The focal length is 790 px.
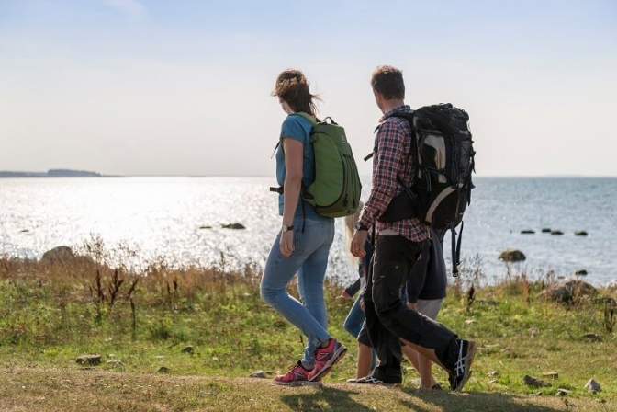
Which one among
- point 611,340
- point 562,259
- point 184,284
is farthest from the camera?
point 562,259

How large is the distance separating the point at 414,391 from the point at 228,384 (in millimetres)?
1393

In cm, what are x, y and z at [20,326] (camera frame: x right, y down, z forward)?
(-354, 148, 970)

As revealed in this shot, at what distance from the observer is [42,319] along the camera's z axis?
10.2 meters

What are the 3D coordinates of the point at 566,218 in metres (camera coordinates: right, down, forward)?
(22.36, 1.08, 68.50)

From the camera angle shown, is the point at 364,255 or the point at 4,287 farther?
the point at 4,287

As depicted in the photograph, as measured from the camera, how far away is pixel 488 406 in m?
5.39

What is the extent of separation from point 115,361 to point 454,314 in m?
5.45

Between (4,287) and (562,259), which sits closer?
(4,287)

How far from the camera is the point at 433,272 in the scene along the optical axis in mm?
6156

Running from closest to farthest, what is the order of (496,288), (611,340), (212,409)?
(212,409)
(611,340)
(496,288)

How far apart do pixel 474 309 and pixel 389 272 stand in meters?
6.89

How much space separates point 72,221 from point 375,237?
247 ft

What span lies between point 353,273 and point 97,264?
825 cm

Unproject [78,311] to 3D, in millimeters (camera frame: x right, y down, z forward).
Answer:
(-3150, 1440, 10805)

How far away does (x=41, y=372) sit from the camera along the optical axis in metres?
6.48

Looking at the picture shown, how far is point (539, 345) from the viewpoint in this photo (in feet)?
33.6

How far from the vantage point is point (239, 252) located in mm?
41219

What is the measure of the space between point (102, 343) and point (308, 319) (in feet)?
14.4

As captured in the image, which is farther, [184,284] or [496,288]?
[496,288]

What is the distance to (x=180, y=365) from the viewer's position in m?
8.57

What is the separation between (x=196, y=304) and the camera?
38.5 ft

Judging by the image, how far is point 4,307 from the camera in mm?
10906
